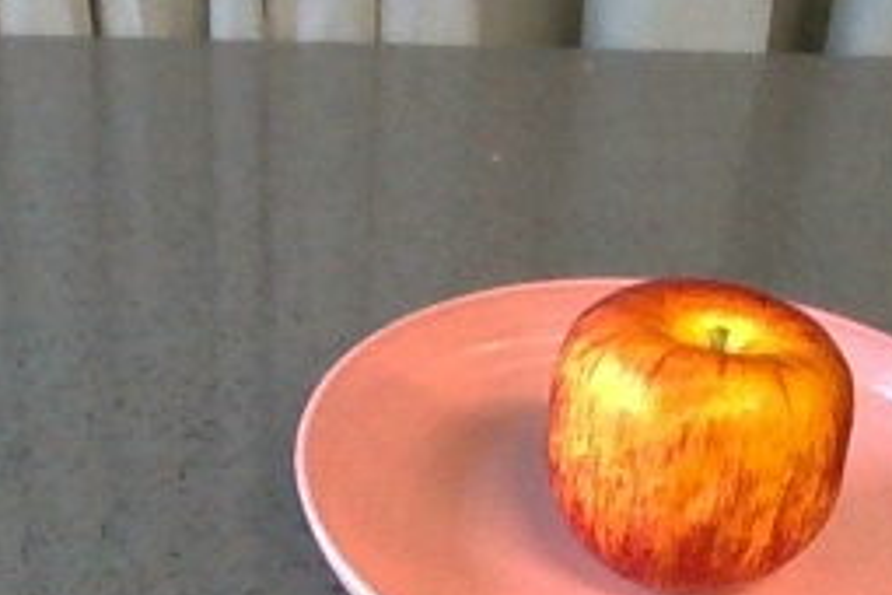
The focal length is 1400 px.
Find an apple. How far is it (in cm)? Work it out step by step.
Position in the image: (701, 397)
Edges: (547, 425), (843, 450)
Size in the image = √((843 - 547)² + (450 - 425)²) = 297 px
Actual size ≈ 6.6 cm
Distance from the camera = focal length · actual size / size in the image = 1400 · 6.6 / 297 = 31.1 cm
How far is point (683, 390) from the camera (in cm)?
30.2
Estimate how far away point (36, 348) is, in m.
0.448
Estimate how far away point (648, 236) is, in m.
0.532
